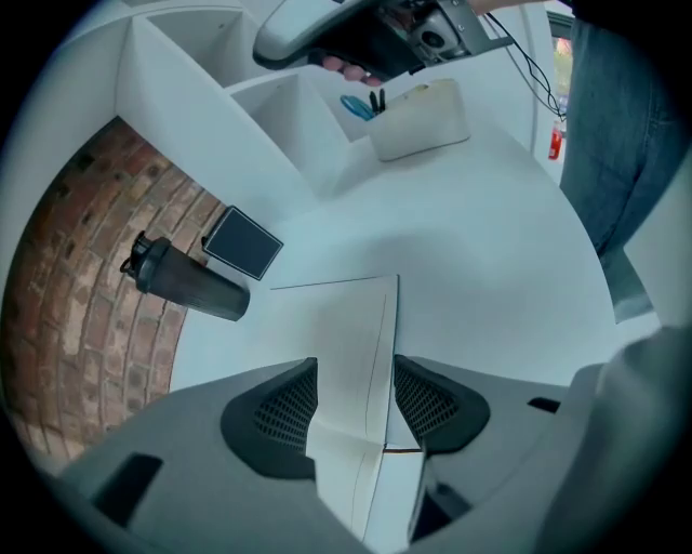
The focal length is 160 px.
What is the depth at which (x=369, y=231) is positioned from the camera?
204mm

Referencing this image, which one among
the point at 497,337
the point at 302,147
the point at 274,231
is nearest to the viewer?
the point at 497,337

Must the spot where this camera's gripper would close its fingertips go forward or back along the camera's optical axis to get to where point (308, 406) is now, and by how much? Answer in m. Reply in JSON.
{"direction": "back", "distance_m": 0.031}

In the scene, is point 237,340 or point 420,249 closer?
point 420,249

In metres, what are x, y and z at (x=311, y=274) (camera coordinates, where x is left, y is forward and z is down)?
(0.053, 0.223, -0.004)

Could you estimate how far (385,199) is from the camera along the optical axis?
0.711ft

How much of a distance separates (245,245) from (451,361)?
314mm

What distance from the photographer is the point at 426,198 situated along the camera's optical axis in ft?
0.596

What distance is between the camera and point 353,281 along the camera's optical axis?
0.594ft

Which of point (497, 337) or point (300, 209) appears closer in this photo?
point (497, 337)

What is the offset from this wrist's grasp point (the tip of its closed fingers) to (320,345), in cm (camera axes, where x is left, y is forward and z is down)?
(4.0, 5.6, 2.1)

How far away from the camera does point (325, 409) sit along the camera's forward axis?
0.431 feet

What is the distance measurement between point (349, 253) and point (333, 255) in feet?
0.084

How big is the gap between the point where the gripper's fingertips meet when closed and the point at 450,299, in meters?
0.085

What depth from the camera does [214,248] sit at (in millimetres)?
211

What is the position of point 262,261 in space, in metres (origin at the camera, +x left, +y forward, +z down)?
(0.162, 0.278, -0.029)

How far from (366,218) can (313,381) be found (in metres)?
0.201

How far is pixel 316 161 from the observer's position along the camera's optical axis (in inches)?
16.99

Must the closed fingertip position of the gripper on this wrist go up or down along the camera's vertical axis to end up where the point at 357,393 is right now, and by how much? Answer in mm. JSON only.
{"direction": "down", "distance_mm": 50}

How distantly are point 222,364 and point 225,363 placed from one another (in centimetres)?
1.5

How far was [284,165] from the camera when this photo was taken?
0.229 meters

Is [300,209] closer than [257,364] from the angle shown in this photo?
No

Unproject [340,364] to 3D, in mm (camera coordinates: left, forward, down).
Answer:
(10, 147, 85)

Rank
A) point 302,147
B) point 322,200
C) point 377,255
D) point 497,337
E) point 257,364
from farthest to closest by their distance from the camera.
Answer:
point 302,147, point 322,200, point 257,364, point 377,255, point 497,337

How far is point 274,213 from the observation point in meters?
0.336

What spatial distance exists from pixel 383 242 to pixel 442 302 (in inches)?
3.68

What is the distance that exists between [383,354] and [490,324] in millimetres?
91
